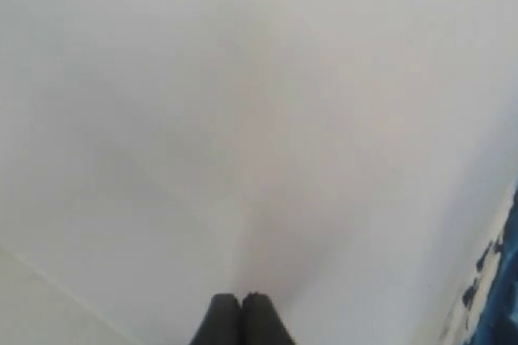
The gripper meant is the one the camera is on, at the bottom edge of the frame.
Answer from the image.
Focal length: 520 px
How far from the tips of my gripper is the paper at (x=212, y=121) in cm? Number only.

5.5

